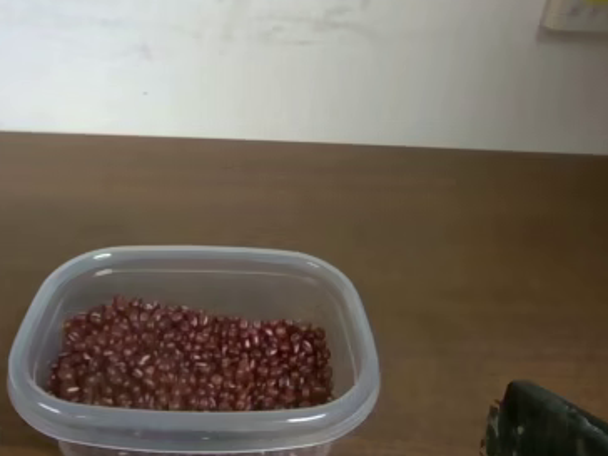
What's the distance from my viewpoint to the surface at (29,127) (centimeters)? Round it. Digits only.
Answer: 58
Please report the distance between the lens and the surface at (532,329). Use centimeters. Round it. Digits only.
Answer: 39
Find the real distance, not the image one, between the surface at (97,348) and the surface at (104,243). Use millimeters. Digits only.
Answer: 176
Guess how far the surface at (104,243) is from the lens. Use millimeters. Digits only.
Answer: 418
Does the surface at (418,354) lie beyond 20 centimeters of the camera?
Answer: Yes.
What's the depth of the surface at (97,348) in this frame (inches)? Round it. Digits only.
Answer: 10
